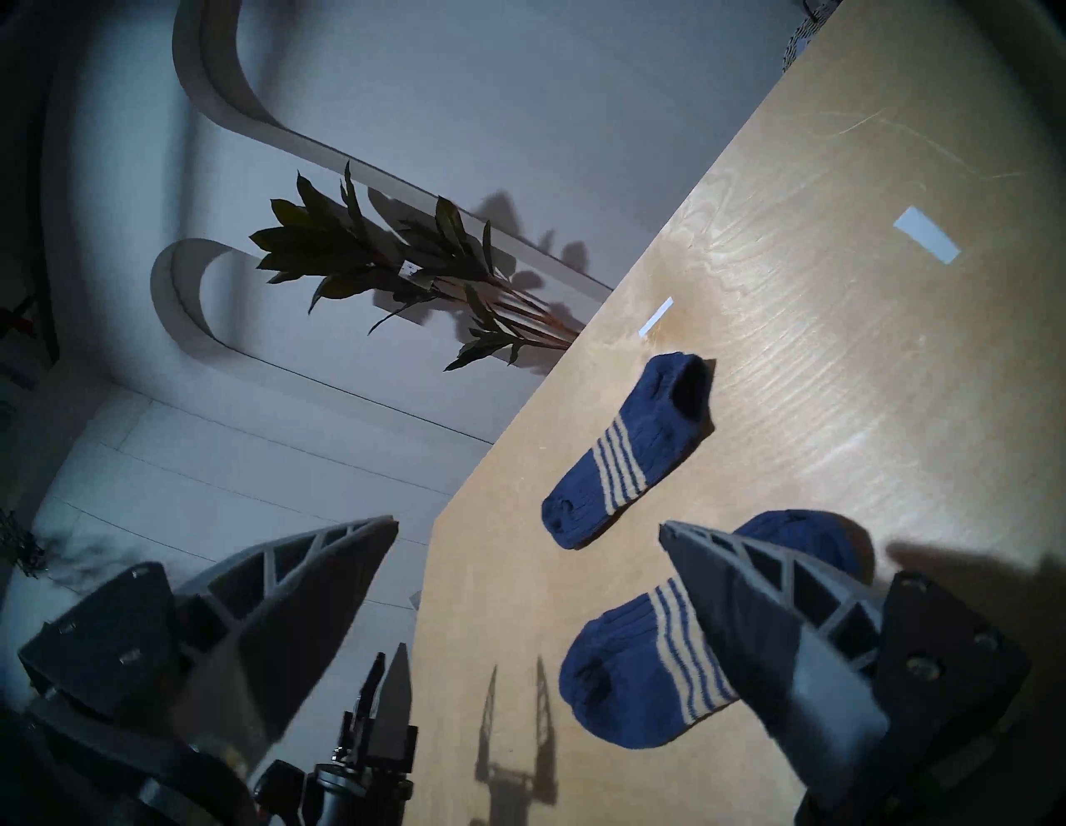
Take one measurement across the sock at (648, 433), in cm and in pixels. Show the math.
True size ≈ 18.7 cm
Endpoints: (563, 547), (703, 361)
Size in pixels = √((703 − 563)² + (547 − 361)²) = 233 px
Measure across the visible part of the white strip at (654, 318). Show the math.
True size ≈ 4.4 cm
Endpoints: (639, 336), (672, 298)
Size in pixels = √((672 − 639)² + (336 − 298)²) = 50 px
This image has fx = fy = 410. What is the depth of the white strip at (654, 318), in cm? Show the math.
Depth = focal length × true size / size in pixels = 410 × 4.4 / 50 = 36.1 cm
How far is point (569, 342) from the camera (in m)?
1.837
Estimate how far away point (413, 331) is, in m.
2.100
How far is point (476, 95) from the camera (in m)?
1.363
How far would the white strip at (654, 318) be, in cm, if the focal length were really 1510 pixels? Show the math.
Depth = focal length × true size / size in pixels = 1510 × 4.4 / 50 = 132.9 cm
